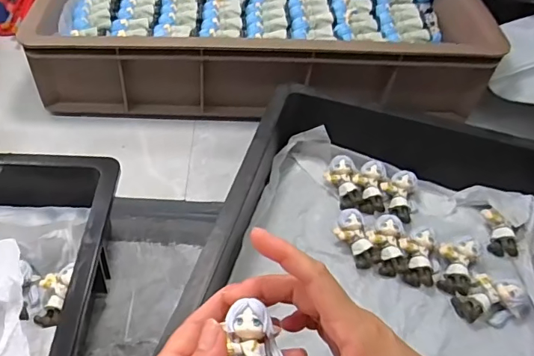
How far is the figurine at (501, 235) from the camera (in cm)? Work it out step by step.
Edges: (491, 206), (500, 257)
True span ≈ 5.3 cm
Span in the image = √((500 − 491)² + (257 − 206)²) = 52 px
Focal length ≈ 460 px
Distance = focal length × true span / span in the image = 460 × 5.3 / 52 = 46.9 cm
